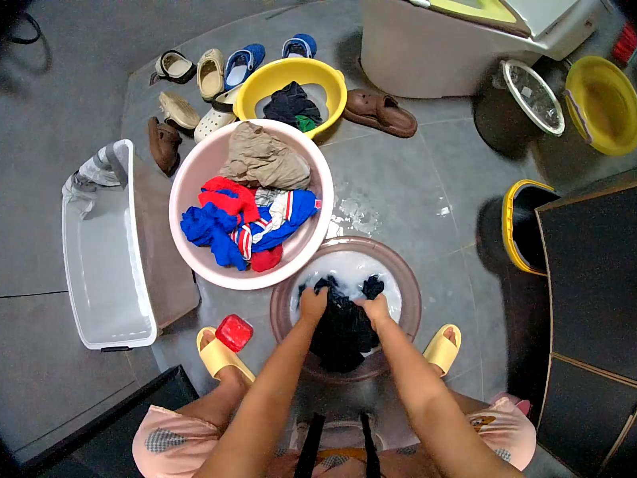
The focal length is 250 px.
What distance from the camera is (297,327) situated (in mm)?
463

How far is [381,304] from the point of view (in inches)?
20.91

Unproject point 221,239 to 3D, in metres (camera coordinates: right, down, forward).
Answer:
(-0.214, 0.002, 0.512)

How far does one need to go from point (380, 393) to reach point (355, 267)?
35.0 centimetres

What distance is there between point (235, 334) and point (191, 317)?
150mm

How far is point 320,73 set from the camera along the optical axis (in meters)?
0.578

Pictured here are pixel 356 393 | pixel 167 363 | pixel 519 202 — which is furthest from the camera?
pixel 519 202

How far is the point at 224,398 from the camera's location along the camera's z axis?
1.528ft

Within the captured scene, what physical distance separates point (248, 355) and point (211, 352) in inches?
4.56

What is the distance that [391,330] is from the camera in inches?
17.47

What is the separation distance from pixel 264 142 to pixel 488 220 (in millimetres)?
685

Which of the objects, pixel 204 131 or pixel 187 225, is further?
pixel 204 131

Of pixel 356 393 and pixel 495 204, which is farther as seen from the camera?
pixel 495 204

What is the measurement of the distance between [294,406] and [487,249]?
0.707m

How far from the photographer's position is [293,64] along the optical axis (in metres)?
0.571

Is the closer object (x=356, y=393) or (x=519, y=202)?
(x=356, y=393)

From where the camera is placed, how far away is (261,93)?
632 millimetres

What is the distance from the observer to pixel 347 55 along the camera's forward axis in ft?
2.233

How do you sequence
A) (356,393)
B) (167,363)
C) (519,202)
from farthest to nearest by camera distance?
(519,202), (167,363), (356,393)

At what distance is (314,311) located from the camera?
0.519 meters

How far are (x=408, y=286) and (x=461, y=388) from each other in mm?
454

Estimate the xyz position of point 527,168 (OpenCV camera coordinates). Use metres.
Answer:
(0.758, -0.257, 0.618)

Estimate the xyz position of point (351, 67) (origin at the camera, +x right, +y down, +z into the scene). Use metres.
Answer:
(0.107, -0.569, 0.664)
